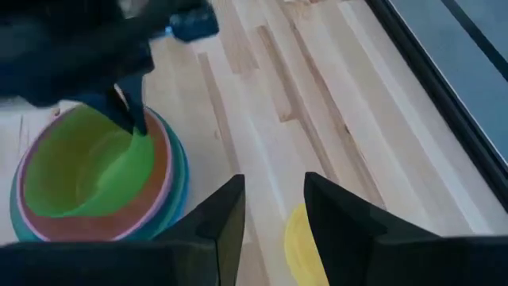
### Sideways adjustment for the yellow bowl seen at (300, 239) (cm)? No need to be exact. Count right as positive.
+5

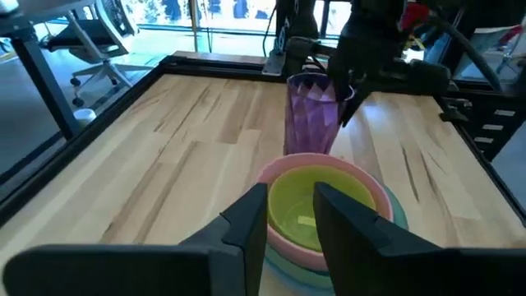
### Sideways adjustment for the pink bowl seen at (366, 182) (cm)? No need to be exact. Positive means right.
+11

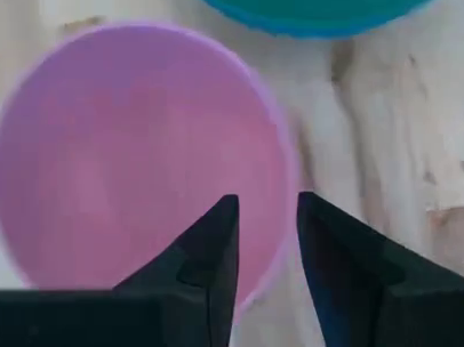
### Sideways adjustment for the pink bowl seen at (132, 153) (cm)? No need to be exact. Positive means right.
-8

